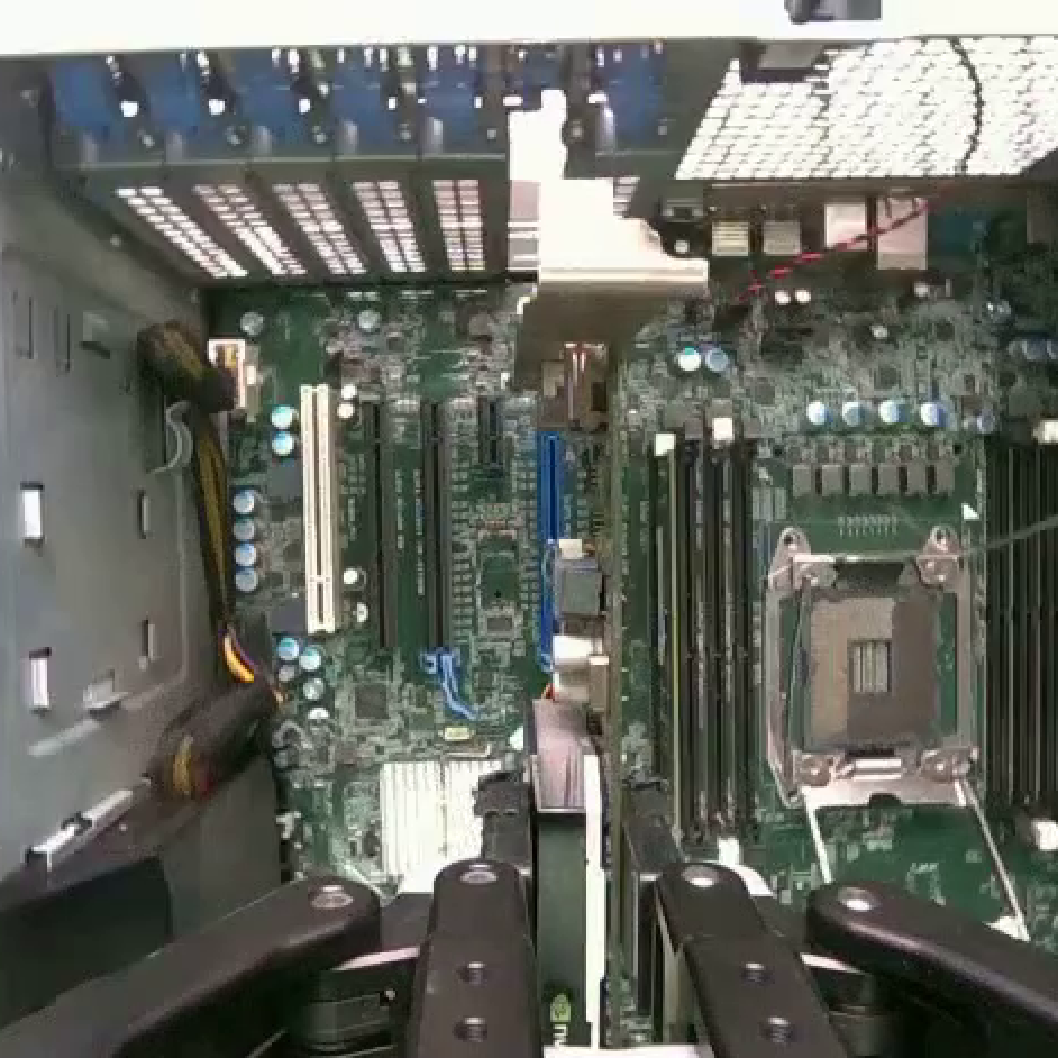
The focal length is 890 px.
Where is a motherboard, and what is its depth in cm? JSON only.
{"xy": [740, 544], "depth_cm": 31.6}
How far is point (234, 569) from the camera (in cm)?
31.6
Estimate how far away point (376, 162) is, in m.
0.212
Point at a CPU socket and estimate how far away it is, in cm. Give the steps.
Position in the image: (865, 630)
Edges: (868, 554), (872, 799)
Span in the image = √((872 - 868)² + (799 - 554)²) = 245 px
Actual span ≈ 8.7 cm
Distance from the camera = focal length × actual span / span in the image = 890 × 8.7 / 245 = 31.6 cm
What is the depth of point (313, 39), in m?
0.167
